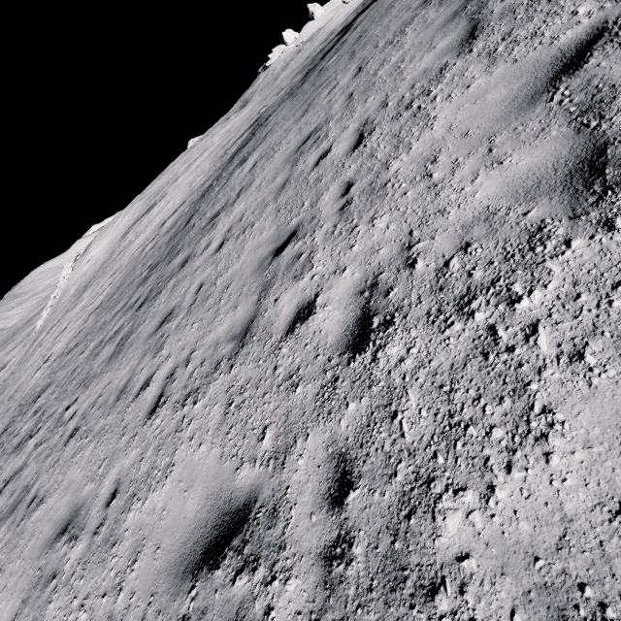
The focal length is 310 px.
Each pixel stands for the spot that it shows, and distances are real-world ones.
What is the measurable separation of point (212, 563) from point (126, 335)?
26.6 ft

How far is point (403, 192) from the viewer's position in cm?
391

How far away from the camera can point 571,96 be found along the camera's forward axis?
2.96m

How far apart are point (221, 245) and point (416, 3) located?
26.5ft

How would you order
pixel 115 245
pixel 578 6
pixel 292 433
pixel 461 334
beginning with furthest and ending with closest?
pixel 115 245 > pixel 578 6 > pixel 292 433 > pixel 461 334

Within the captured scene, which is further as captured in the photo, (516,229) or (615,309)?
(516,229)

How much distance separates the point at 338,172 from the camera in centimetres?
554

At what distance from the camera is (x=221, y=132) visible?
32.4 meters

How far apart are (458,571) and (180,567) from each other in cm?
269

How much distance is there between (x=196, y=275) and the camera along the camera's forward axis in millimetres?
7914

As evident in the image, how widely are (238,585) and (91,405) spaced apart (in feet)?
23.6

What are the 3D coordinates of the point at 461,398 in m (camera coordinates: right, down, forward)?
(1.06, 0.62, 2.18)

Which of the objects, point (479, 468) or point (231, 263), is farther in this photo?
point (231, 263)

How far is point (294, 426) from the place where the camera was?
3049mm

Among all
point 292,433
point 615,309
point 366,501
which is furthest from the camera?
point 292,433

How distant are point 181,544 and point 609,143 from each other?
5300 millimetres

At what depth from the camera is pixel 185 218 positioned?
531 inches

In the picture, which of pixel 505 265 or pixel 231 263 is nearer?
pixel 505 265

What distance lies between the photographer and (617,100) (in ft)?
8.59

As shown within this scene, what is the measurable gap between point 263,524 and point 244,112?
38.1 meters

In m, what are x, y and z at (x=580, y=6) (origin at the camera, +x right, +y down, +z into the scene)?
(3.10, -3.49, 3.56)

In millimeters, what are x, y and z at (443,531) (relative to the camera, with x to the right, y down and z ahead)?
(795, 1316, 1851)

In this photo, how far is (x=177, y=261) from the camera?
10.2 metres
